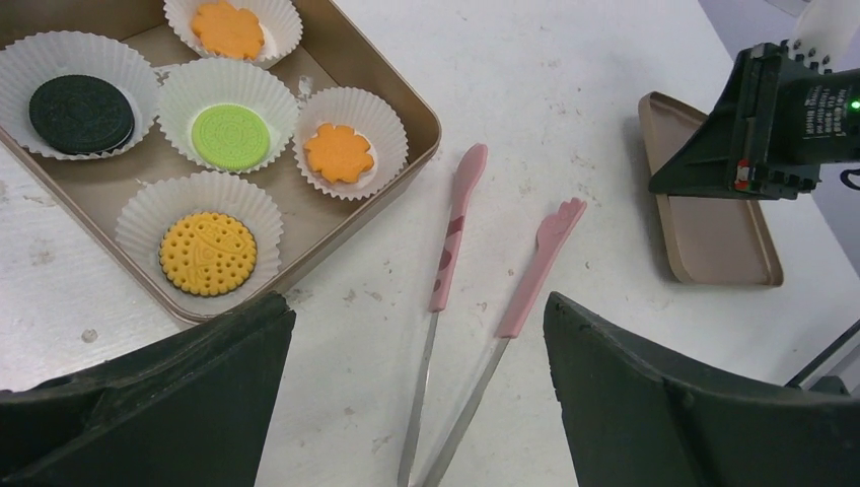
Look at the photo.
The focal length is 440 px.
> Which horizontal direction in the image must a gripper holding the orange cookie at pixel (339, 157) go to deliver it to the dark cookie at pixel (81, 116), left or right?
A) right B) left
B
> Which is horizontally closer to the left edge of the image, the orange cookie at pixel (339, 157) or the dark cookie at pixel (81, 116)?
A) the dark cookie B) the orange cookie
A
